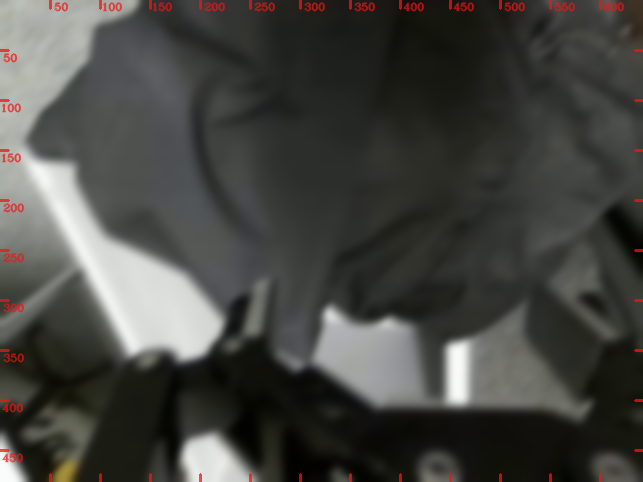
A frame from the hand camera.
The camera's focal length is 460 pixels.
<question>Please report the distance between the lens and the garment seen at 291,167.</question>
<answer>311 millimetres</answer>
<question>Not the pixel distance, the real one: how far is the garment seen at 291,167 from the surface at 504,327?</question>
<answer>1142 millimetres</answer>
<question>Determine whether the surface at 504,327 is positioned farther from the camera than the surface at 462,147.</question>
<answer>yes</answer>
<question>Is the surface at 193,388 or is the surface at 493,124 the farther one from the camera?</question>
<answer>the surface at 493,124</answer>
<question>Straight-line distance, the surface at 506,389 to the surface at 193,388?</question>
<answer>1488 millimetres</answer>
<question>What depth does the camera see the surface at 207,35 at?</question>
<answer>340 millimetres</answer>
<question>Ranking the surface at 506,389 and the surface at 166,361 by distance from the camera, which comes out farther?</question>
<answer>the surface at 506,389</answer>
